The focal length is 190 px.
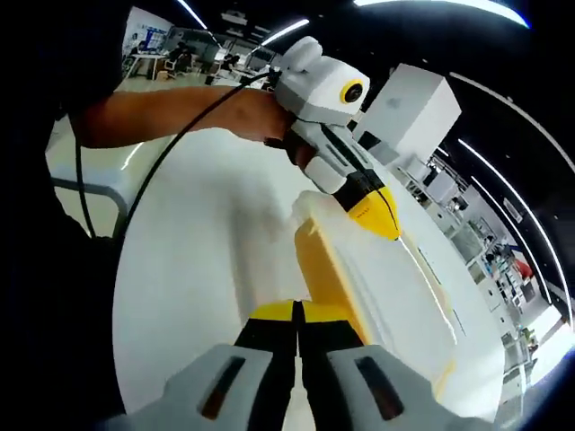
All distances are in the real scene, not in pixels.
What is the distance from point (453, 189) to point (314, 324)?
276.3cm

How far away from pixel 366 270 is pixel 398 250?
0.158m

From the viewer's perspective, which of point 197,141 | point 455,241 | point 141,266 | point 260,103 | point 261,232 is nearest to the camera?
point 141,266

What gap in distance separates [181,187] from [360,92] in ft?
0.754

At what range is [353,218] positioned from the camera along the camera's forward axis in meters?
0.159

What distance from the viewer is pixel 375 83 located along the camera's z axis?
10.218ft

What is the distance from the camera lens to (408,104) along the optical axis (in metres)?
2.330

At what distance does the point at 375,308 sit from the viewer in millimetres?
216

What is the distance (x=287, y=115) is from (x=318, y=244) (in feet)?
0.423

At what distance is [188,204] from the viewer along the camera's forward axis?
7.60 inches

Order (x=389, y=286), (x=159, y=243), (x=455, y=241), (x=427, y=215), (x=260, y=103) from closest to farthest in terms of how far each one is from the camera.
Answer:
(x=159, y=243)
(x=260, y=103)
(x=389, y=286)
(x=427, y=215)
(x=455, y=241)

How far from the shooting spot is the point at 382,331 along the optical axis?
0.626 ft

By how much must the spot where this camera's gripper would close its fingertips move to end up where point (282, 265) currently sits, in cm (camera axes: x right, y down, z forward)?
(-2.8, -0.5, 7.4)

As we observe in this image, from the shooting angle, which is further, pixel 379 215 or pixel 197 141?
pixel 197 141

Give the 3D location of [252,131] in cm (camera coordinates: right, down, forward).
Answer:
(-4.7, -9.2, 18.2)

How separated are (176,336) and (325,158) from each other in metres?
0.184

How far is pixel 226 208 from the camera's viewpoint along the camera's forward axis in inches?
8.65

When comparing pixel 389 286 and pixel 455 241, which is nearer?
pixel 389 286

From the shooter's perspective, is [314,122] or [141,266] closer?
[141,266]

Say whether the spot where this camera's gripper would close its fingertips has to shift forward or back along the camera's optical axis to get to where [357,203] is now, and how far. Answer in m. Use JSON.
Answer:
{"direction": "forward", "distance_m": 0.026}

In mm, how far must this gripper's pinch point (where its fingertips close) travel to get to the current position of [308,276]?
16

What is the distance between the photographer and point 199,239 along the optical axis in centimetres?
17.1

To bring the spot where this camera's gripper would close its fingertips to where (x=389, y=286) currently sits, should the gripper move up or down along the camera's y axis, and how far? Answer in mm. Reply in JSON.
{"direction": "down", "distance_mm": 54}

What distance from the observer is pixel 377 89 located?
9.889 feet

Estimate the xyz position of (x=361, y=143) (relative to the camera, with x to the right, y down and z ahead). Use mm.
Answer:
(1026, -1216, 2766)

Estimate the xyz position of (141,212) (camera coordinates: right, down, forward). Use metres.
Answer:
(-0.165, -0.007, 0.150)

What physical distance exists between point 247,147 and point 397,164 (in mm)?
3093
